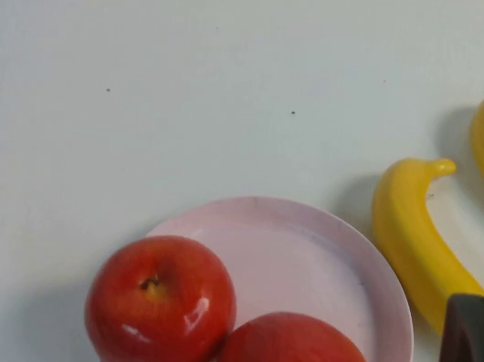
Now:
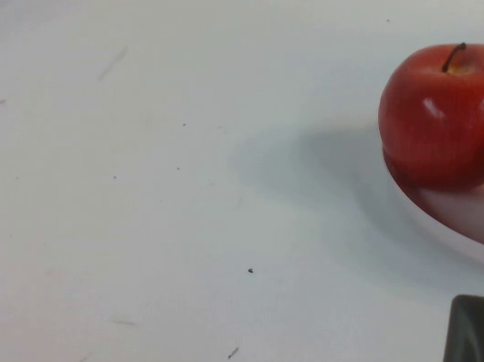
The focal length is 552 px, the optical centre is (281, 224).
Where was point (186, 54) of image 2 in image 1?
out of view
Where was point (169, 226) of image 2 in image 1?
out of view
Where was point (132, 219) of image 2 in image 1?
out of view
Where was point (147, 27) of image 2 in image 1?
out of view
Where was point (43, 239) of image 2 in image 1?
out of view
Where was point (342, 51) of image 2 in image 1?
[66, 142]
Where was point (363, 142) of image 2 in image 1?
hidden
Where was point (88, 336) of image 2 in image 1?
out of view
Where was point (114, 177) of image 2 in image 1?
out of view
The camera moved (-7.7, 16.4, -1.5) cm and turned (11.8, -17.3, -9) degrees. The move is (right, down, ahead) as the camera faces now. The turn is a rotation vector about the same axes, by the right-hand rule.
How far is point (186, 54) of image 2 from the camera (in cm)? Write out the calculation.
Same point in image 1: out of view, so can't triangulate
Estimated depth ≈ 49.0 cm
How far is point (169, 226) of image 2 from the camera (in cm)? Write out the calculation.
Same point in image 1: out of view, so can't triangulate
Estimated depth ≈ 32.4 cm
